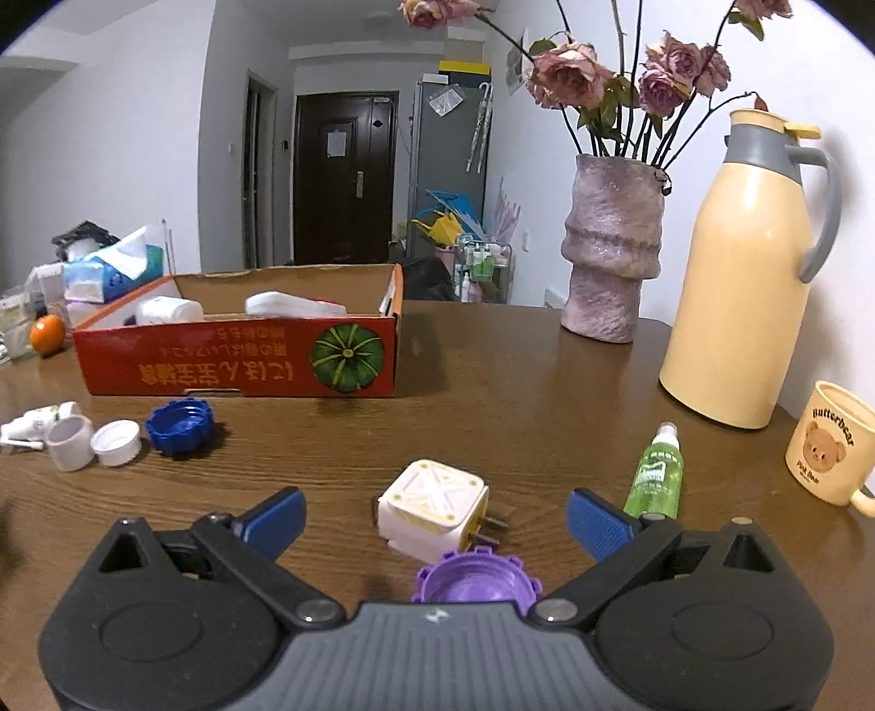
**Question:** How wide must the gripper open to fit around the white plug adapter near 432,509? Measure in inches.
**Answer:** 1.9 in

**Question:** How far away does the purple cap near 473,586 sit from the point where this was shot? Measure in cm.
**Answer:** 15.4 cm

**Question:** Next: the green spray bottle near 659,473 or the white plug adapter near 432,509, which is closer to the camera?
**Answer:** the white plug adapter

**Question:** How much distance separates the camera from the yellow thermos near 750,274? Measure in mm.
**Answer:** 266 mm

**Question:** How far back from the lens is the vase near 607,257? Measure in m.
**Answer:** 0.437 m

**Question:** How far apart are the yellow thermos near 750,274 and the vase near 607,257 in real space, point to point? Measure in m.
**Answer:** 0.194 m

